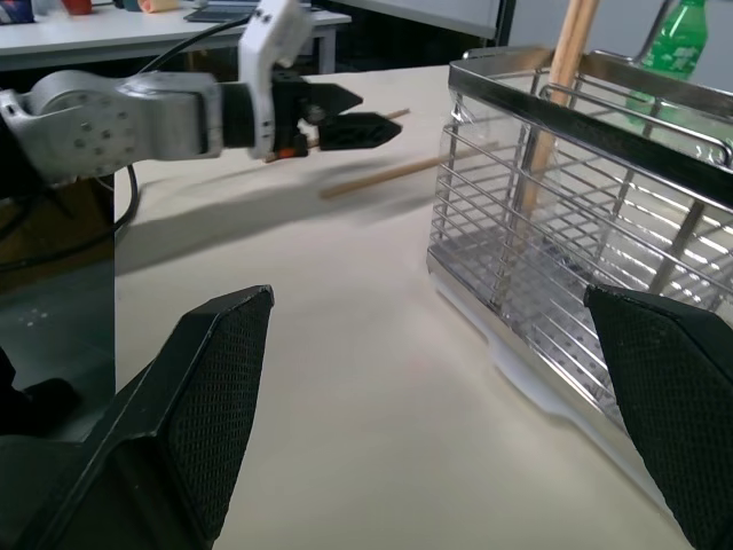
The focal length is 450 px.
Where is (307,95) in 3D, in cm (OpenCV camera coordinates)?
(-4.1, -13.7, 34.8)

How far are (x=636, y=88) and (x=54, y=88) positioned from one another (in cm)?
33.2

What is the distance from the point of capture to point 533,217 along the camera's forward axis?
8.67 inches

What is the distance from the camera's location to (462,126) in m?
0.245

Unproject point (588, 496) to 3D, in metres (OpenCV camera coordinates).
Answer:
(0.103, 0.101, 0.203)

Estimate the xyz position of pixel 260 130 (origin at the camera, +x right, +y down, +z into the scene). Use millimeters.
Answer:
(-75, -107, 338)

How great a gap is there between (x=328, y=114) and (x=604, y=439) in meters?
0.291

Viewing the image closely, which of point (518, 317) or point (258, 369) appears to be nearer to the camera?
point (258, 369)

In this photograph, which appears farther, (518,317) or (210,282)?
(210,282)

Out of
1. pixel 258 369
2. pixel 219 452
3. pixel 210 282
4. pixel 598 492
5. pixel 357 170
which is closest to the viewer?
pixel 219 452

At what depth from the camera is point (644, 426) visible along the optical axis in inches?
3.14

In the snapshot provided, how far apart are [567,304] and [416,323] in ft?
0.315

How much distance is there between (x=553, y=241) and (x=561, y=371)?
68 millimetres

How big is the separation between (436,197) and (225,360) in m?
0.226

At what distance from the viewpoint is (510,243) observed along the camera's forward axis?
0.235 meters

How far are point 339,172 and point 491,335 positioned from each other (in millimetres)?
249

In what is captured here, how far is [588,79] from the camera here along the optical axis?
9.91 inches

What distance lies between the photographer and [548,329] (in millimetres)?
230

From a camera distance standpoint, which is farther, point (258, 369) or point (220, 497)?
point (258, 369)

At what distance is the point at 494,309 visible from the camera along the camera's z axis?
0.261 meters

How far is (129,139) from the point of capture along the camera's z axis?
30.6cm

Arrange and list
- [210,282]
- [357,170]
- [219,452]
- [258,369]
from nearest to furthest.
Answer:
[219,452]
[258,369]
[210,282]
[357,170]

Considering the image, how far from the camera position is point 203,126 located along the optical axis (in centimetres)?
32.3
